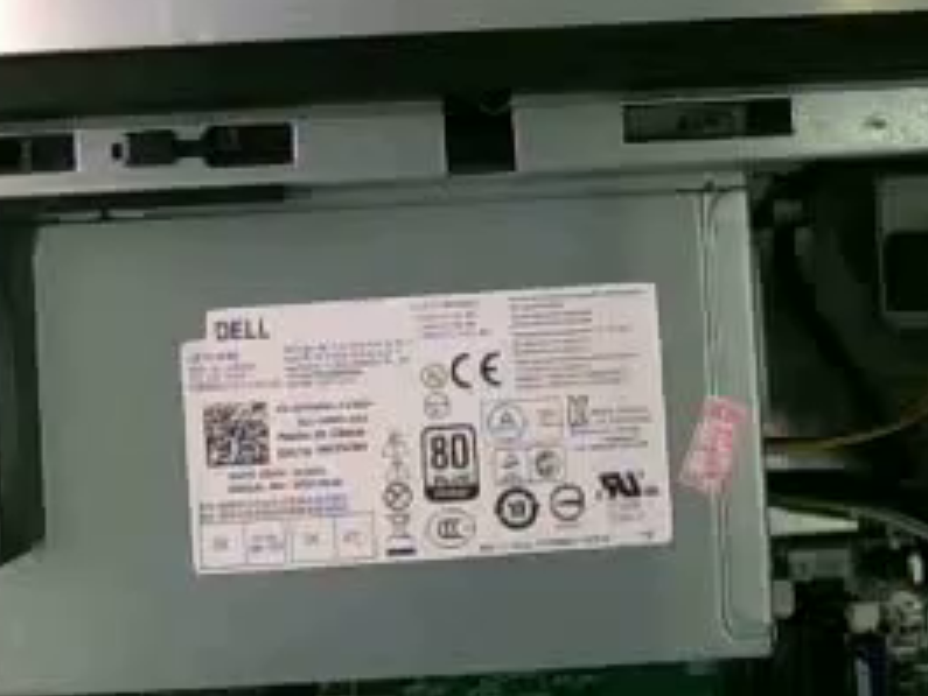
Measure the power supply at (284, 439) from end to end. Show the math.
Physical size ~ 10.9 cm
Edge pixels: (42, 454), (717, 414)
Size in pixels = sqrt((717 - 42)**2 + (454 - 414)**2) = 676 px
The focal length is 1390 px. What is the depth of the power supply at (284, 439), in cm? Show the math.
Depth = focal length * physical size / size in pixels = 1390 * 10.9 / 676 = 22.4 cm
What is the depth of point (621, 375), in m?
0.22
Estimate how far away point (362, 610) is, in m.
0.22
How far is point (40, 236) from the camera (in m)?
0.22
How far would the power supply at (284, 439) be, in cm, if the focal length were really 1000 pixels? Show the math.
Depth = focal length * physical size / size in pixels = 1000 * 10.9 / 676 = 16.1 cm
